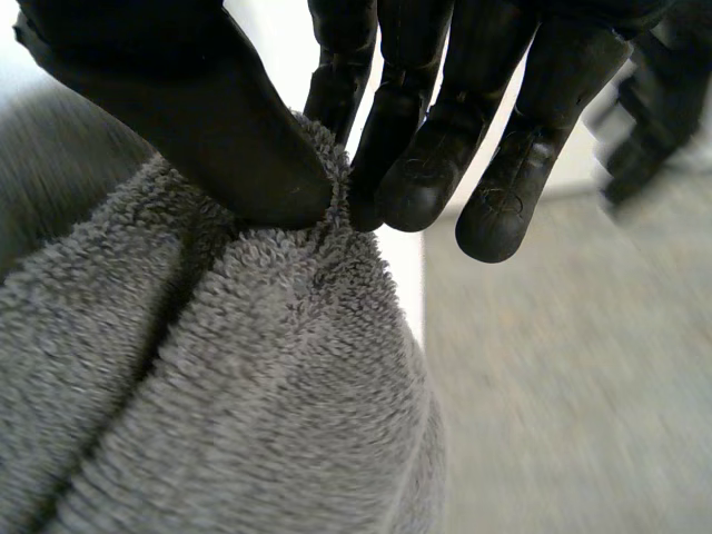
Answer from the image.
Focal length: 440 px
depth to the spot at [525, 425]	0.62 metres.
the spot at [599, 501] camera range	0.54 metres.
viewer distance to the spot at [467, 395]	0.67 metres.
farthest of the spot at [487, 434] and the spot at [645, 473]	The spot at [487, 434].
nearer the camera, the spot at [443, 333] or the spot at [673, 152]	The spot at [673, 152].
point-to-point distance the spot at [443, 333]–the spot at [467, 395]	0.12 metres.
